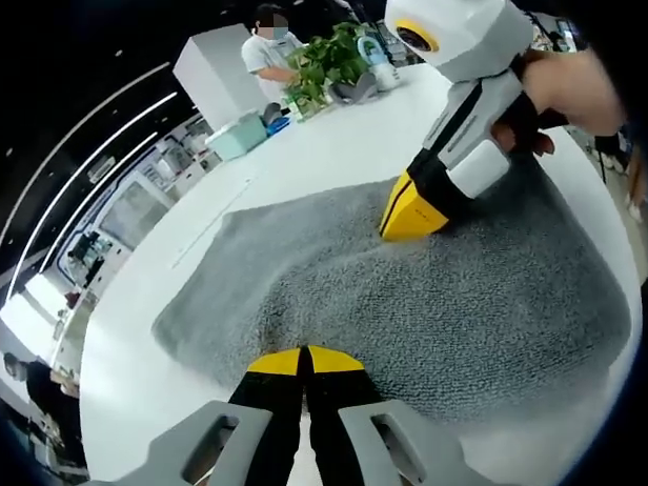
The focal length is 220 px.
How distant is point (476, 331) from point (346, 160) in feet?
0.866

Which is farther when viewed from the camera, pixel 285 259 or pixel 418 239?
pixel 285 259

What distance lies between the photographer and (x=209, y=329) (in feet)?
0.485

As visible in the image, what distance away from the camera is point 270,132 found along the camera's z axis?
2.578 ft

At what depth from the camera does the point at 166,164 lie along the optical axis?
2.622 m

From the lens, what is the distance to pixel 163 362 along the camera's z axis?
164 millimetres

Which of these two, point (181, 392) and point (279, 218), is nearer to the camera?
point (181, 392)

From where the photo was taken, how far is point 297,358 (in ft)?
0.298

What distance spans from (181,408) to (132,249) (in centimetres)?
123.8

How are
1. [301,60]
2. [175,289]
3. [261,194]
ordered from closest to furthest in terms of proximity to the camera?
1. [175,289]
2. [261,194]
3. [301,60]

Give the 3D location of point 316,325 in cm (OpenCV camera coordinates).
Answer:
(-0.4, 4.8, 12.3)

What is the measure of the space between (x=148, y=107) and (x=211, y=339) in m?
5.557

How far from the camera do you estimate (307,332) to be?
0.399 ft

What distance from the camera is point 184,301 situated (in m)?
0.186

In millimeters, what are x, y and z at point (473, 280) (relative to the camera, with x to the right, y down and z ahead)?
(83, 20, 101)

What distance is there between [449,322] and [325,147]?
0.355 metres

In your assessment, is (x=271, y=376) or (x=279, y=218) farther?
(x=279, y=218)

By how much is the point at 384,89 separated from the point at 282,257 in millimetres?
701

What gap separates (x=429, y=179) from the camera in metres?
0.105

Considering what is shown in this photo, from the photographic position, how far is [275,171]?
396 millimetres

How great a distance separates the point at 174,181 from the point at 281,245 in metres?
2.659

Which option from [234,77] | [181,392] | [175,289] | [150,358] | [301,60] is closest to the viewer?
[181,392]

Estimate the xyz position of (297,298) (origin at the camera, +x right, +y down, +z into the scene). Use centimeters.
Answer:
(-1.7, 3.6, 14.0)
